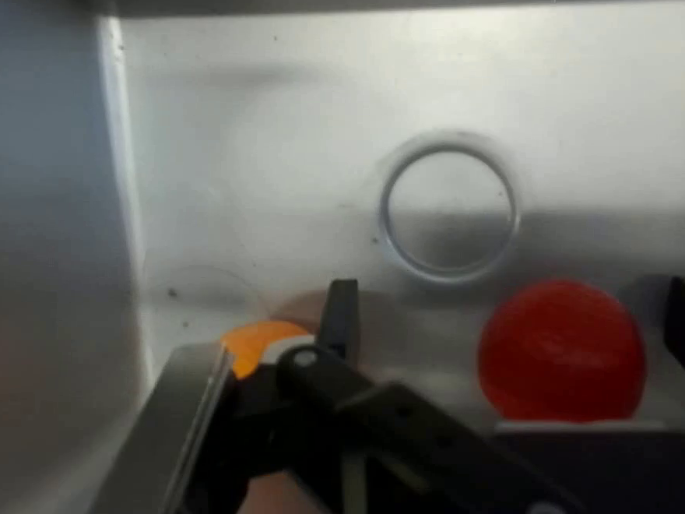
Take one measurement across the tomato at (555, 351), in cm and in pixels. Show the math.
Actual size ~ 4.4 cm
Endpoints: (478, 351), (644, 351)
Size in pixels = 644 - 478 = 166 px
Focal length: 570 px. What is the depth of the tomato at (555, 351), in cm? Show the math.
Distance = focal length * actual size / size in pixels = 570 * 4.4 / 166 = 15.1 cm
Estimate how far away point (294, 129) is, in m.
0.178
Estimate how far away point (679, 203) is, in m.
0.164
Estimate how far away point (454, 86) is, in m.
0.167
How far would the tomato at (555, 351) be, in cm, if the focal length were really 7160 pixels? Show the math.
Distance = focal length * actual size / size in pixels = 7160 * 4.4 / 166 = 189.8 cm
